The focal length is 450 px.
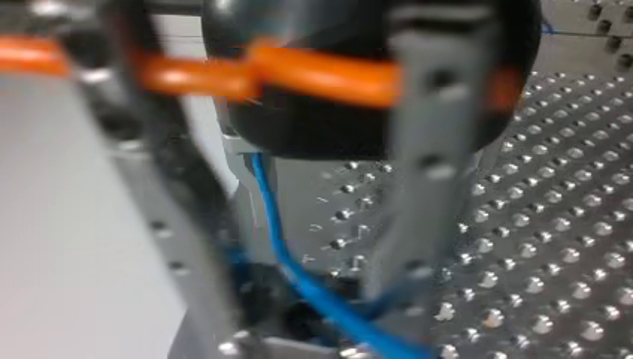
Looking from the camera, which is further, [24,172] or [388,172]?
[24,172]

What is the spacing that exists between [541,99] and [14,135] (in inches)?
14.67

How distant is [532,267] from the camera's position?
21.5 centimetres

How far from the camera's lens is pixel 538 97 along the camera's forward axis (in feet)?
1.03

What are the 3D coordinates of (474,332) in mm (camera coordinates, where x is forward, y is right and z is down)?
(192, 64, 58)

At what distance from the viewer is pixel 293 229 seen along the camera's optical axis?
9.23 inches

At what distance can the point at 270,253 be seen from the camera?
0.22 meters

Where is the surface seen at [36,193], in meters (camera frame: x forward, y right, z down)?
(0.284, -0.178, 0.000)

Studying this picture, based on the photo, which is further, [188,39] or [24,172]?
[188,39]

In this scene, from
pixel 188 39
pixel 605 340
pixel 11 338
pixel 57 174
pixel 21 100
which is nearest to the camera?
pixel 605 340

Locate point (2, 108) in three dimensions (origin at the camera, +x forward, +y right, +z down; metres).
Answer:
(0.350, -0.246, -0.066)

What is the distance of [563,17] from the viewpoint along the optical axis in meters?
0.40

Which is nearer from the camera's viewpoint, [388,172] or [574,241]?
[574,241]

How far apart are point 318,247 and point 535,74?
0.733 feet

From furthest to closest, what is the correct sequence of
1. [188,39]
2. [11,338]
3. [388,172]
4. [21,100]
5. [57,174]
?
1. [188,39]
2. [21,100]
3. [57,174]
4. [388,172]
5. [11,338]

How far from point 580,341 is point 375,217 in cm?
10.5

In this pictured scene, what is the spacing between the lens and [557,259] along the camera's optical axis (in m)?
0.22

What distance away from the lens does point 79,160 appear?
30.6cm

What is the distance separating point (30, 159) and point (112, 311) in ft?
0.51

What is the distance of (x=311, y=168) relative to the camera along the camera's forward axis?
268 mm

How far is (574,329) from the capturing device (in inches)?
7.54

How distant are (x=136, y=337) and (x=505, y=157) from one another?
8.71 inches

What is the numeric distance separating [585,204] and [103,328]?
0.821ft
